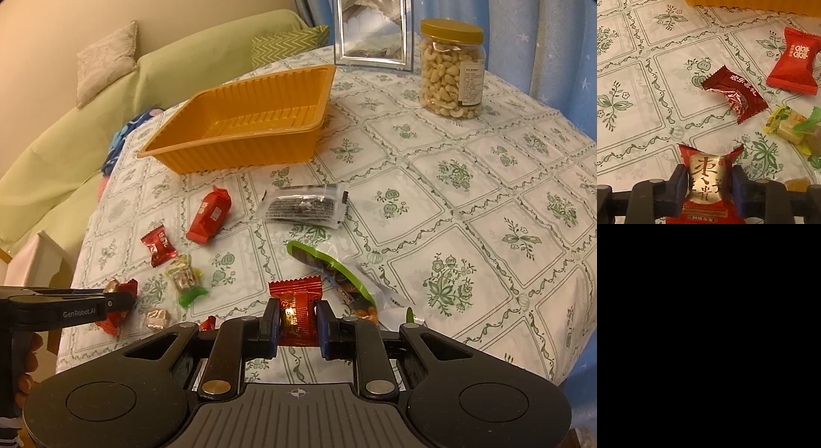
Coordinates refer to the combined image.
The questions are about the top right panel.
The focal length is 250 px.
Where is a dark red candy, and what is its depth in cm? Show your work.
Position in the image: (735, 95)
Edge pixels: (713, 73), (755, 114)
Apparent size = sqrt((755 - 713)**2 + (114 - 73)**2) = 59 px
Real size ~ 5.1 cm
Depth = focal length * real size / apparent size = 250 * 5.1 / 59 = 21.6 cm
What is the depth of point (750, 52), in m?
0.248
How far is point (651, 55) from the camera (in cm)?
24.7
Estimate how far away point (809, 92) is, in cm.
20.8
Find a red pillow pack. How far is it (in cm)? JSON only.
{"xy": [798, 62], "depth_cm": 21.1}
